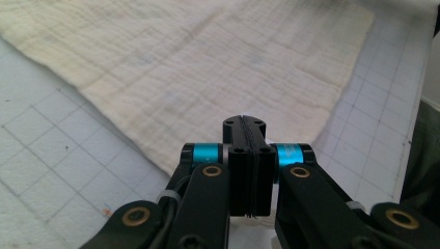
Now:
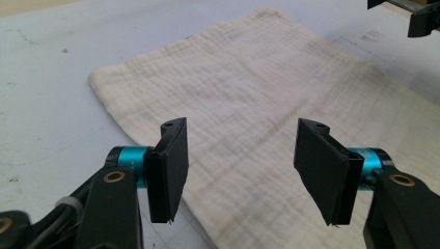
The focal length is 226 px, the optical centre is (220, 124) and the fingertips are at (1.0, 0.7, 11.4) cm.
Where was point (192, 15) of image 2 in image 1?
out of view
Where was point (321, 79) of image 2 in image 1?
out of view
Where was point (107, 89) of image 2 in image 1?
[1, 17]
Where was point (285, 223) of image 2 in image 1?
[198, 112]
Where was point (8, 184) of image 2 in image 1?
out of view
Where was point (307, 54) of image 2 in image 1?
out of view
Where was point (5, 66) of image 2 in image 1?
out of view
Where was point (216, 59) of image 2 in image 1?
out of view
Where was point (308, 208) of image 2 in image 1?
[221, 97]
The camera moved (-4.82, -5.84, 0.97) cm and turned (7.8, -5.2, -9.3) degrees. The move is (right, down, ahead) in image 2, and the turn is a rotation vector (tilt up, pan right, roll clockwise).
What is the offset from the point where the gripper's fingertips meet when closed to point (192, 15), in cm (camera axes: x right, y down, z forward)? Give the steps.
Same point in image 1: out of view, so can't triangulate
Estimated depth ~ 31.5 cm
Right of the camera ~ -3.9 cm
Down from the camera ~ -15.4 cm
From the fingertips = (right, down, depth) - fingertips = (-3.9, -15.4, 31.5) - (1.0, 0.7, 11.4) = (-4.9, -16.1, 20.1) cm
Between the fingers? no
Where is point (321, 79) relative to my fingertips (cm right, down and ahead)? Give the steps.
Same point in image 1: out of view, so can't triangulate
Estimated depth ~ 26.7 cm
Right of the camera = (x - centre x) * depth / focal length = (321 - 220) * 26.7 / 226 = 11.9 cm
Down from the camera = (y - centre y) * depth / focal length = (79 - 124) * 26.7 / 226 = -5.3 cm
From the fingertips = (right, down, depth) - fingertips = (11.9, -5.3, 26.7) - (1.0, 0.7, 11.4) = (10.9, -6.0, 15.3) cm
Between the fingers? no
